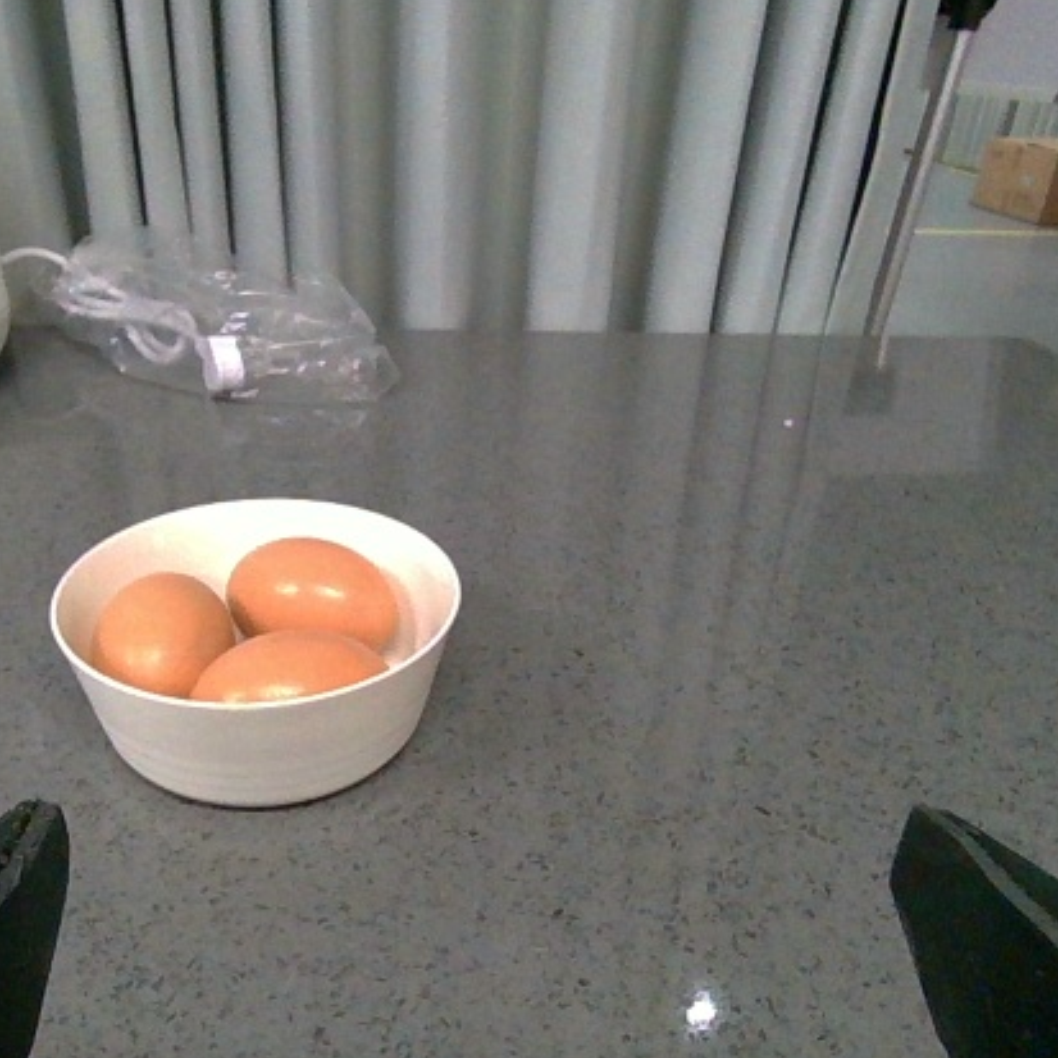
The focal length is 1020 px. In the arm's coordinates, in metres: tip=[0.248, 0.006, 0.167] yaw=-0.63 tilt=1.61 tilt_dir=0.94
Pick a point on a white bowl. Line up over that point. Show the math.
White bowl: at (267, 754)
Spot straight below the gripper: below the picture
Offset right in the picture ≈ -0.040 m
Offset up in the picture ≈ 0.137 m
Picture right, in the arm's axes = (cos(yaw), sin(yaw)) = (cos(-0.63), sin(-0.63)) = (0.808, -0.589)
Picture up, in the arm's axes = (-sin(yaw), cos(yaw)) = (0.589, 0.808)
Move = offset right · picture right + offset up · picture up = -0.040 · (0.808, -0.589) + 0.137 · (0.589, 0.808) = (0.048, 0.134) m
New position = tip + move = (0.248, 0.006) + (0.048, 0.134) = (0.296, 0.140) m
Distance to move = √(0.048² + 0.134²) = 0.142 m
Already lined up (within 0.02 m)? 0.142 ≥ 0.02, so no
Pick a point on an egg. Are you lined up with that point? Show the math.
Egg: at (280, 664)
Spot straight below the gripper: below the picture
Offset right in the picture ≈ -0.037 m
Offset up in the picture ≈ 0.155 m
Picture right, in the arm's axes = (cos(yaw), sin(yaw)) = (cos(-0.63), sin(-0.63)) = (0.808, -0.589)
Picture up, in the arm's axes = (-sin(yaw), cos(yaw)) = (0.589, 0.808)
Move = offset right · picture right + offset up · picture up = -0.037 · (0.808, -0.589) + 0.155 · (0.589, 0.808) = (0.061, 0.147) m
New position = tip + move = (0.248, 0.006) + (0.061, 0.147) = (0.309, 0.153) m
Distance to move = √(0.061² + 0.147²) = 0.159 m
Lined up (within 0.02 m)? 0.159 ≥ 0.02, so no
